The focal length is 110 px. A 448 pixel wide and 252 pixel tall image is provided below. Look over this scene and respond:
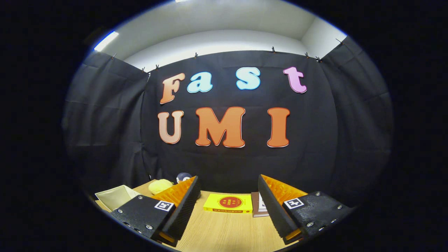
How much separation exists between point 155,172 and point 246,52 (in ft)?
5.388

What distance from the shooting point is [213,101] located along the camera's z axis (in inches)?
32.77

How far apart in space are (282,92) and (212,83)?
54.4cm

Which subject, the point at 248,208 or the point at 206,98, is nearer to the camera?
the point at 248,208

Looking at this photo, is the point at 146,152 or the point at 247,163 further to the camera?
the point at 146,152

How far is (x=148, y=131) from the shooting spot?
3.179 ft

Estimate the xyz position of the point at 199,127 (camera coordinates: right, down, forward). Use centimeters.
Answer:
(-20.8, -2.4, 83.8)

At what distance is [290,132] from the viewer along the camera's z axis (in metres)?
0.708

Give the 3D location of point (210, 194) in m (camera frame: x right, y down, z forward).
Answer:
(-0.106, 0.442, 0.595)

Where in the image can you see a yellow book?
(229, 203)

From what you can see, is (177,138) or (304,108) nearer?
(304,108)

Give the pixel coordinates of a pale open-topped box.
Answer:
(115,196)

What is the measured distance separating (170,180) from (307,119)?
1347mm

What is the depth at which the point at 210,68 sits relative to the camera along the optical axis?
864mm

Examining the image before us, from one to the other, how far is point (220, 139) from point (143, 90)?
44.36 inches

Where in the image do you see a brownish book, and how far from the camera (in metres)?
(258, 204), 0.460 metres

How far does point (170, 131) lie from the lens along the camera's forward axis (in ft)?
2.975

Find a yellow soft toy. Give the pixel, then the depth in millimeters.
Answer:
(160,186), 525 millimeters

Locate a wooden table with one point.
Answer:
[224,231]

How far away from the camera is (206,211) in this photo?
448 mm

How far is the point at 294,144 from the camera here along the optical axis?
2.289 feet

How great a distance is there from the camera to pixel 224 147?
31.17 inches
